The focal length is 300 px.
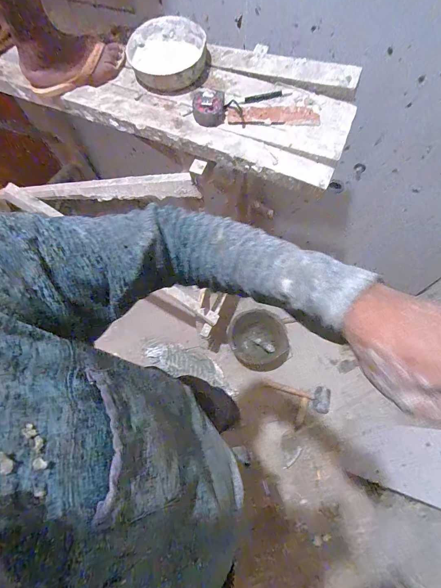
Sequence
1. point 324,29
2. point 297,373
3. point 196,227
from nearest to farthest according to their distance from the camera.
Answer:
point 196,227 → point 324,29 → point 297,373

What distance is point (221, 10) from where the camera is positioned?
75.9 centimetres

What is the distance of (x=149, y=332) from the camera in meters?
1.431

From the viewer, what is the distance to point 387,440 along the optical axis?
1118 millimetres

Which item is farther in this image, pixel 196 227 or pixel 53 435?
pixel 196 227

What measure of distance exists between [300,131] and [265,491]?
1339 millimetres

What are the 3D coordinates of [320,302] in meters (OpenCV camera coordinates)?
(0.076, 0.006, 0.222)

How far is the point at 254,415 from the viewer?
4.444 feet

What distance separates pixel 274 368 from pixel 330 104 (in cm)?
108.8

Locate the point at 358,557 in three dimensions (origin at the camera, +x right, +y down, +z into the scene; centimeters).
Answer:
(50.6, 96.4, 105.9)

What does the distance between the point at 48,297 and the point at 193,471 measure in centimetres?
21.8

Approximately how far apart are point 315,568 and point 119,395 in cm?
134.8

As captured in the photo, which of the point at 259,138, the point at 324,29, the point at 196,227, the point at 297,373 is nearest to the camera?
the point at 196,227

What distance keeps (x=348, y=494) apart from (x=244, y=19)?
161.8cm

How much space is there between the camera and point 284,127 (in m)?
0.633

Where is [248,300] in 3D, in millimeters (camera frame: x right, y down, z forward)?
(131, 34, 1392)

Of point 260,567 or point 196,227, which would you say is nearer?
point 196,227

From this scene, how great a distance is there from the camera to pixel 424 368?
17.3 centimetres

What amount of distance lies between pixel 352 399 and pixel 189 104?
4.128 ft

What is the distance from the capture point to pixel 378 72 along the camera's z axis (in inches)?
30.46

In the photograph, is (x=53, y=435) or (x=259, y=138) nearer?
(x=53, y=435)

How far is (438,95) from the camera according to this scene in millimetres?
776

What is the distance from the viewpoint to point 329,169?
62.1 cm
